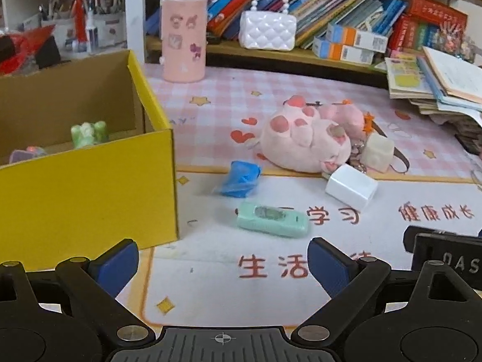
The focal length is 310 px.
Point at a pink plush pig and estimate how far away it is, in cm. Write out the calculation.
Location: (297, 139)
Edge pixels: (270, 117), (338, 166)
Span in the image = sqrt((338 - 270)^2 + (166 - 117)^2) = 84 px
Real span: about 9.8 cm
Distance = focal length * real span / span in the image = 310 * 9.8 / 84 = 36.2 cm
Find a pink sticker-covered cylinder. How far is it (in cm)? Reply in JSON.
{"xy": [182, 14], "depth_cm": 50.1}
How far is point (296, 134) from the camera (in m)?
0.340
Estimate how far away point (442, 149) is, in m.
0.466
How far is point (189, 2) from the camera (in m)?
0.492
